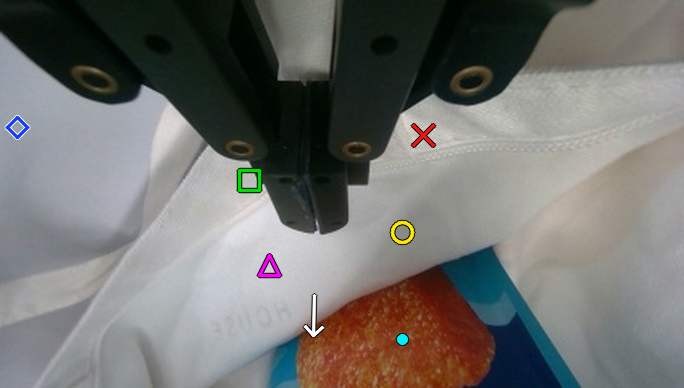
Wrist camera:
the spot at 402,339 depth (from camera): 12.2 centimetres.
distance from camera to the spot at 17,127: 18.2 centimetres.
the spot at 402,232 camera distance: 12.2 centimetres.
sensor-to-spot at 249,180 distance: 14.0 centimetres.
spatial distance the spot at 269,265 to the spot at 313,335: 3.5 centimetres.
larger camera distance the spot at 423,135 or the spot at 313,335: The spot at 313,335.
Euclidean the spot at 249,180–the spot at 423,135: 7.0 centimetres.
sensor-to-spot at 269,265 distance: 14.7 centimetres.
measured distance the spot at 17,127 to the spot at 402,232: 20.7 centimetres.
